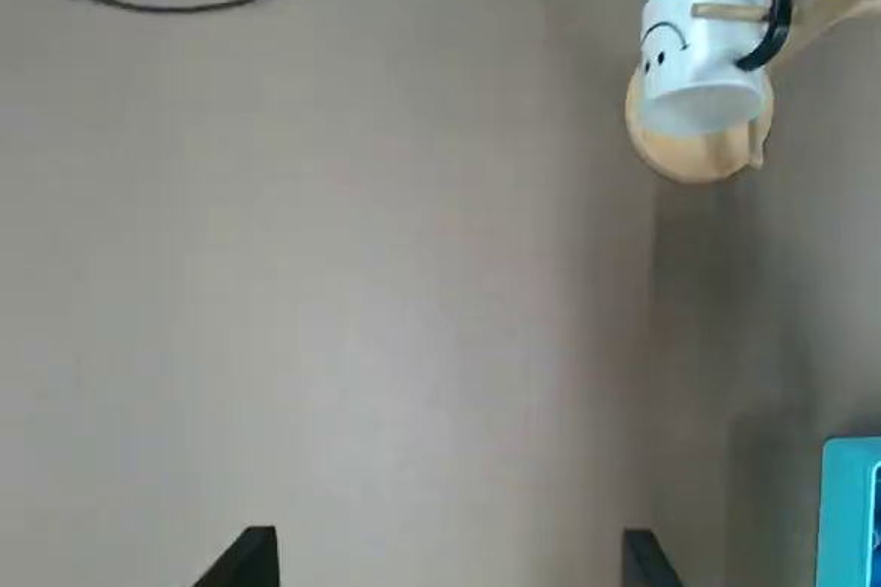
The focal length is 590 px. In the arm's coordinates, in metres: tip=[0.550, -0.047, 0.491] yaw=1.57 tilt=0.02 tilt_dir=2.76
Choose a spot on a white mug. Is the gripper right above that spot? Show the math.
White mug: at (701, 65)
Spot straight below the gripper: (481, 347)
Gap right in the picture ≈ 0.155 m
Gap up in the picture ≈ 0.217 m
Picture right, in the arm's axes = (cos(yaw), sin(yaw)) = (cos(1.57), sin(1.57)) = (0.001, 1.000)
Picture up, in the arm's axes = (-sin(yaw), cos(yaw)) = (-1.000, 0.001)
Move = gap right × picture right + gap up × picture up = 0.155 × (0.001, 1.000) + 0.217 × (-1.000, 0.001) = (-0.217, 0.155) m
New position = tip + move = (0.550, -0.047) + (-0.217, 0.155) = (0.333, 0.108) m
Distance to move = √((-0.217)² + 0.155²) = 0.267 m
Lined up (within 0.02 m)? 0.267 ≥ 0.02, so no
